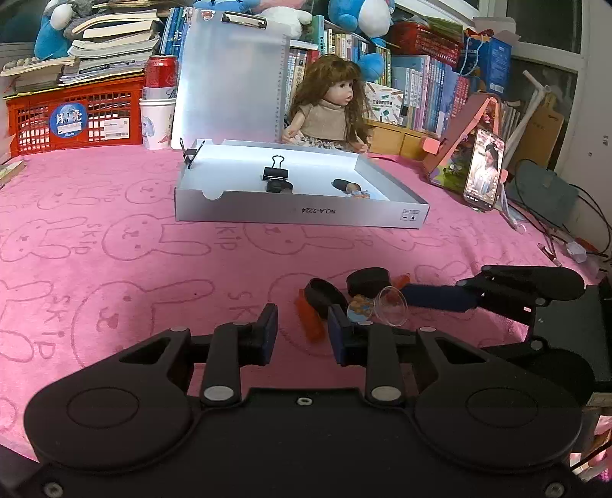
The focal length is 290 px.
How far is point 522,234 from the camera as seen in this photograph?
1.488 feet

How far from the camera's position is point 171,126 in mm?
475

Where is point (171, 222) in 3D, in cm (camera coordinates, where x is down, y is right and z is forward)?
(-1.9, -13.2, 26.3)

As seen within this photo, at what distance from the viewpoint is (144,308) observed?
168mm

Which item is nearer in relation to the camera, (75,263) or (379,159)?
(75,263)

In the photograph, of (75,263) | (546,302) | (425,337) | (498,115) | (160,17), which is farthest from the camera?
(498,115)

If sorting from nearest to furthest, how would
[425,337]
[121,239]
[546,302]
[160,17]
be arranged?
[425,337], [546,302], [121,239], [160,17]

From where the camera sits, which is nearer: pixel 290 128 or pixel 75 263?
pixel 75 263

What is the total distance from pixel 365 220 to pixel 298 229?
0.083 m

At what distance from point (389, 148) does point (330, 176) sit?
32.6cm

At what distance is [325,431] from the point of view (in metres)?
0.048

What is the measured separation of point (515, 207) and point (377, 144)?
1.355 feet

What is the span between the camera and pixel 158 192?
316 mm

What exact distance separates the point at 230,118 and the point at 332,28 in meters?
0.366

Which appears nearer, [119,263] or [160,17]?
[119,263]

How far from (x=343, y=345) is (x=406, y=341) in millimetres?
22

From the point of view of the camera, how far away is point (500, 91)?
2.227 ft

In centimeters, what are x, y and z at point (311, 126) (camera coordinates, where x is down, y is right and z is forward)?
(-23.9, 1.5, 56.6)

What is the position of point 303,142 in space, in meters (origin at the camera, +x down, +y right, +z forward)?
(-0.207, -0.002, 0.580)

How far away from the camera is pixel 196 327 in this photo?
16.8cm

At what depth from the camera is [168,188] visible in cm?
32.9

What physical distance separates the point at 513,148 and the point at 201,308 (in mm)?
971

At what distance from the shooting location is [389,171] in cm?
60.9
